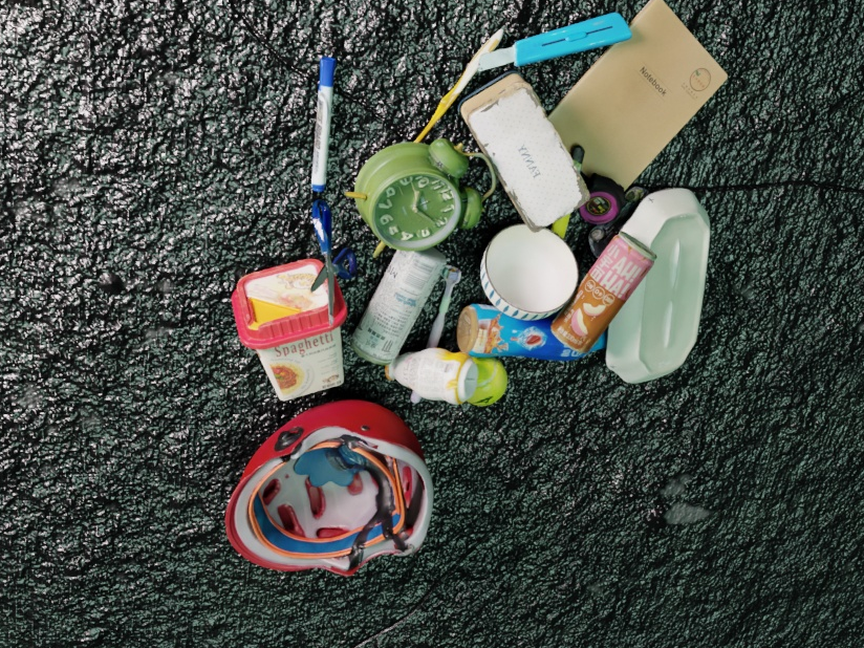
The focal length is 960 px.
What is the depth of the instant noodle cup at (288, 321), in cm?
107.8
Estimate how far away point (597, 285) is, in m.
1.119
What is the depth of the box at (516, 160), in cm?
109.2
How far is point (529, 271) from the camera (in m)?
1.123
